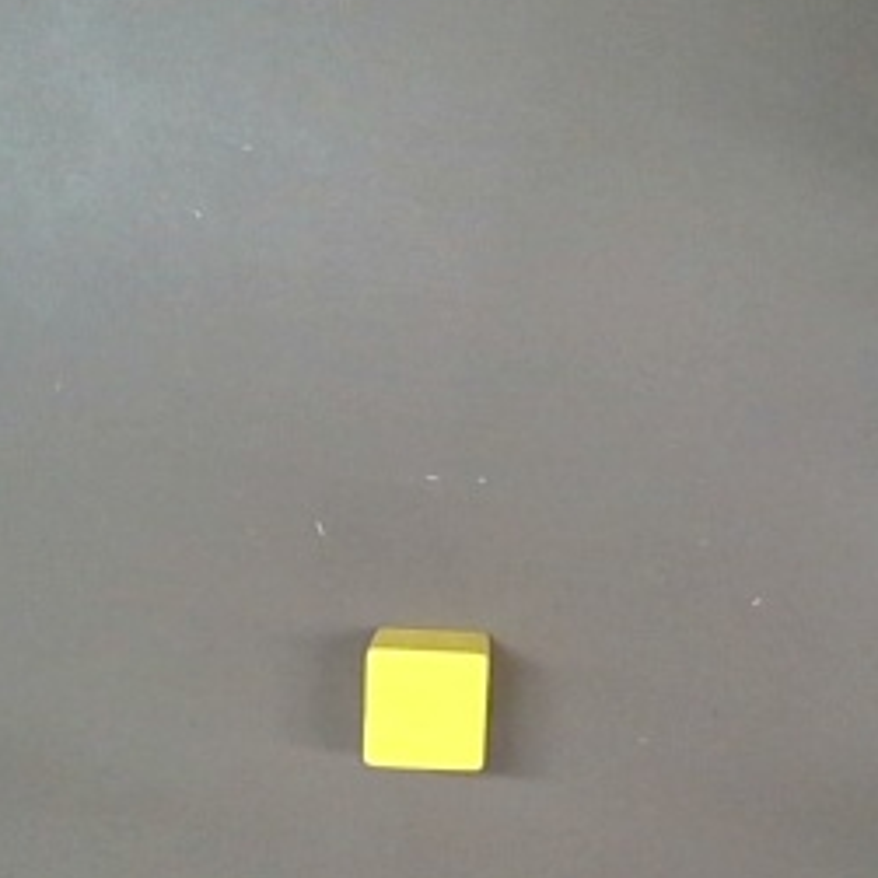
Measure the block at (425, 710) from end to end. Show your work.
Real size ≈ 6.0 cm
Edges: (422, 772), (431, 629)
Size in the image = √((431 - 422)² + (772 - 629)²) = 143 px
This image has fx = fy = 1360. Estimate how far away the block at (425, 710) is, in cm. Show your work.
Depth = focal length × real size / size in the image = 1360 × 6.0 / 143 = 57.1 cm
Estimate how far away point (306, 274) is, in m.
0.578
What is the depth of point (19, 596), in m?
0.601
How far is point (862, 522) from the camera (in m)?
0.588
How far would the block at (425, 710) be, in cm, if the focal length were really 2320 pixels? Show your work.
Depth = focal length × real size / size in the image = 2320 × 6.0 / 143 = 97.3 cm
